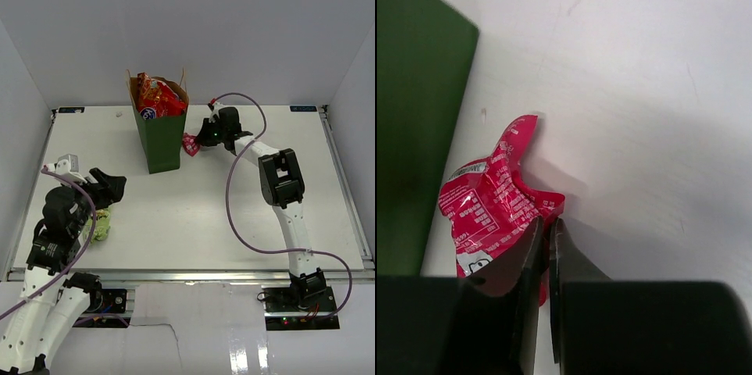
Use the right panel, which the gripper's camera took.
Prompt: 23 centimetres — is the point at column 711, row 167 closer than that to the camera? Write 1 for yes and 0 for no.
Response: 1

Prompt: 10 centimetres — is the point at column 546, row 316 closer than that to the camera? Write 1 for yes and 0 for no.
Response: 0

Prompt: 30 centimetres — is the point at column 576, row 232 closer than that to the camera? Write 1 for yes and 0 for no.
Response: 1

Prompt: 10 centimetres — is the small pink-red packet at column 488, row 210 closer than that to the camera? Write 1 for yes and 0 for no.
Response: 0

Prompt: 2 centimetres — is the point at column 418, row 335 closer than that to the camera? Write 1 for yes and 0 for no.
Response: 0

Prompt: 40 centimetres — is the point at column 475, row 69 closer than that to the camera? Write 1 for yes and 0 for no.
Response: 1

